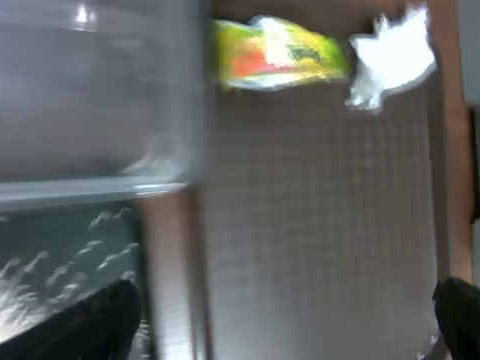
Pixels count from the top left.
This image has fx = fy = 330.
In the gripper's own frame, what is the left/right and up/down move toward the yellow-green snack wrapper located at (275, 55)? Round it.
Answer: Move the gripper 0.01 m left and 0.04 m up.
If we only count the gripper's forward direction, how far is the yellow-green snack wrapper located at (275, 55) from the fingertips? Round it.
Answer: 0.24 m from the fingertips.
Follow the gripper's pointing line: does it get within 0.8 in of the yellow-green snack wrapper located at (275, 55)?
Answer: no
